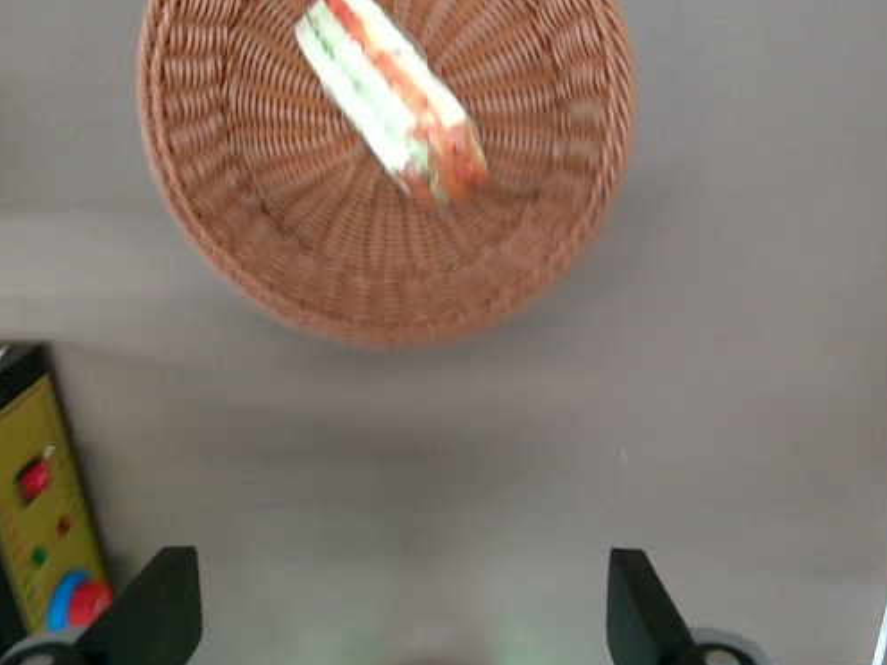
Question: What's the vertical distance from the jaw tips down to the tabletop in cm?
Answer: Roughly 35.2 centimeters

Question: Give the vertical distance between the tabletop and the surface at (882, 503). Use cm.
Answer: Roughly 0.0 centimeters

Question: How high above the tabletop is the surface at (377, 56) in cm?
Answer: Roughly 8.3 centimeters

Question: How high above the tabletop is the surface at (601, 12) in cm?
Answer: Roughly 5.1 centimeters

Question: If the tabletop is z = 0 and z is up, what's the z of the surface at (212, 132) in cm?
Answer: Roughly 2.0 centimeters

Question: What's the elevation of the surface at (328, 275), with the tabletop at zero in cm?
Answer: Roughly 2.3 centimeters

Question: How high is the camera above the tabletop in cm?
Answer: Roughly 48.2 centimeters

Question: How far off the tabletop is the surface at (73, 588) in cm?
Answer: Roughly 5.7 centimeters

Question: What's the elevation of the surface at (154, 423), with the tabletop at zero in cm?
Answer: Roughly 0.0 centimeters

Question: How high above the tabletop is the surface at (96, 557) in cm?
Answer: Roughly 1.8 centimeters

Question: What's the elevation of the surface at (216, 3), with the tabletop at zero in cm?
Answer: Roughly 2.5 centimeters

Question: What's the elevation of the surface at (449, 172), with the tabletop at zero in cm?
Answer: Roughly 12.0 centimeters

